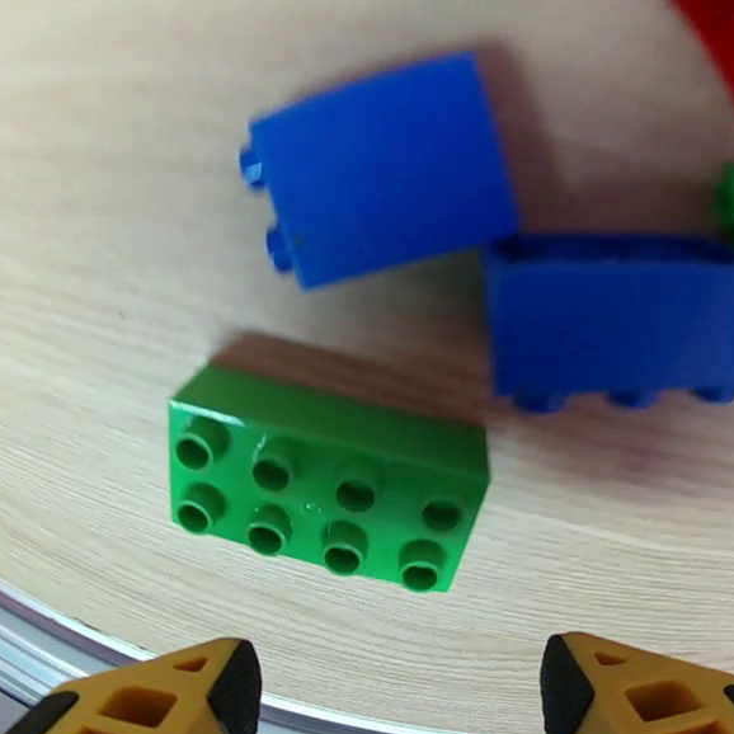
Prompt: Distance from the jaw tips to the green eight-stud lego along the approach axis?
Response: ~2.3 cm

Prompt: how much do we shift the wrist sideways to center the fingers on the green eight-stud lego
Response: 1.4 cm to the left

Prompt: Point the gripper at the green eight-stud lego: going by the camera picture, up or down?
Response: Up

